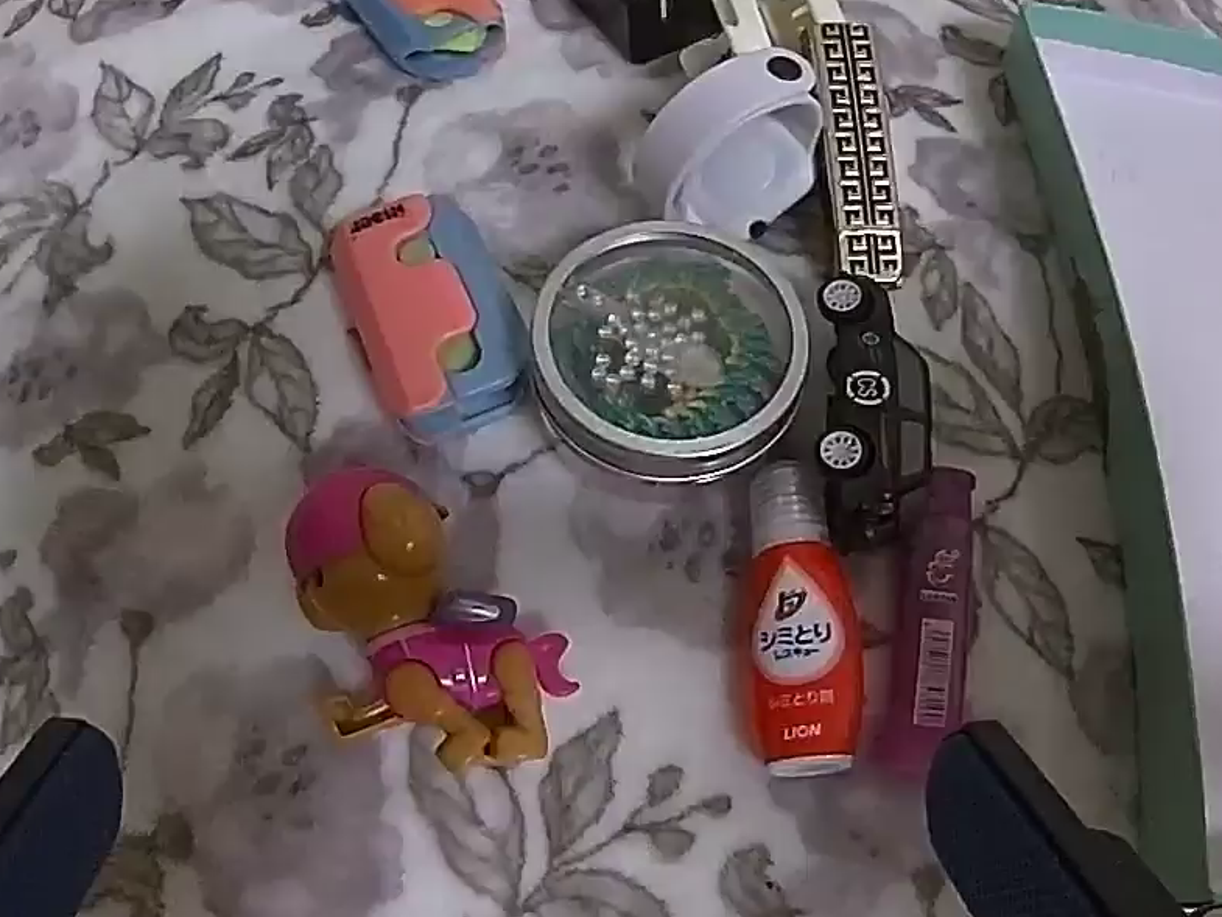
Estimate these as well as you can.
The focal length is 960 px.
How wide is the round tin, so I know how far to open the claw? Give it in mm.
67
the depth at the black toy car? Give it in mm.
209
